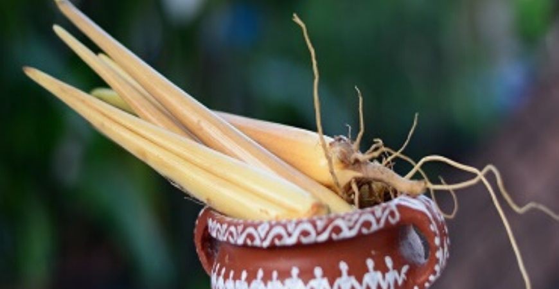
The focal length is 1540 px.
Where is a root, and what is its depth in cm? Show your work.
Pixel: (317, 103)
Edge pixels: (295, 14), (338, 194)
Span in the image = √((338 - 295)² + (194 - 14)²) = 185 px
Physical span ≈ 11.1 cm
Depth = focal length · physical span / span in the image = 1540 · 11.1 / 185 = 92.4 cm
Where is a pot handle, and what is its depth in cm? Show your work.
Pixel: (204, 241)
Edge pixels: (202, 209), (208, 274)
Span in the image = √((208 - 202)² + (274 - 209)²) = 65 px
Physical span ≈ 4.2 cm
Depth = focal length · physical span / span in the image = 1540 · 4.2 / 65 = 99.5 cm
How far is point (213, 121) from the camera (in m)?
0.956
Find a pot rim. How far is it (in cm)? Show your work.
Pixel: (316, 224)
Edge pixels: (210, 234), (439, 212)
Span in the image = √((439 - 210)² + (234 - 212)²) = 230 px
Physical span ≈ 13.3 cm
Depth = focal length · physical span / span in the image = 1540 · 13.3 / 230 = 89.1 cm
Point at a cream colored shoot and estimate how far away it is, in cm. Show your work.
Pixel: (189, 160)
Edge pixels: (24, 70), (310, 214)
Span in the image = √((310 - 24)² + (214 - 70)²) = 320 px
Physical span ≈ 19.3 cm
Depth = focal length · physical span / span in the image = 1540 · 19.3 / 320 = 92.9 cm
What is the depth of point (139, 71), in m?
0.988
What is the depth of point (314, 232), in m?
0.884
